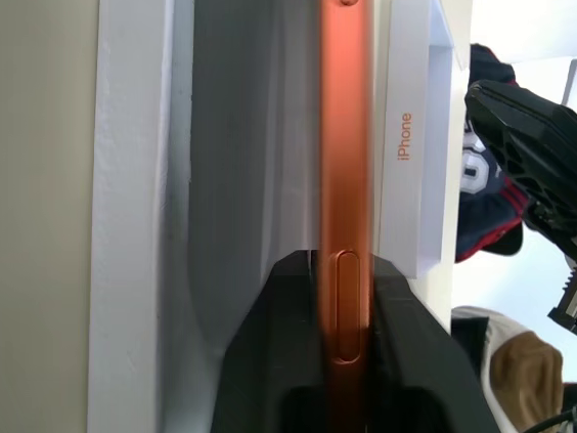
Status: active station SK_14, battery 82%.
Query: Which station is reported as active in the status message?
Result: SK_14
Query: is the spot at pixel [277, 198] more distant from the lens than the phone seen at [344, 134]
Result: Yep.
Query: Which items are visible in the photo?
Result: Orange phone, white iPhone box, dark gripper fingers, grey-white container, black object, clothing
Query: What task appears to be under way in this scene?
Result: Handling an orange phone near its box
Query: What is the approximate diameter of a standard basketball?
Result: A standard basketball is approximately 24 centimetres in diameter.
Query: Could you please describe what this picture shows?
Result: A close-up view shows dark gripper fingers at an orange metallic phone seen edge-on, with a white box labelled iPhone beside it and clothing in the background.
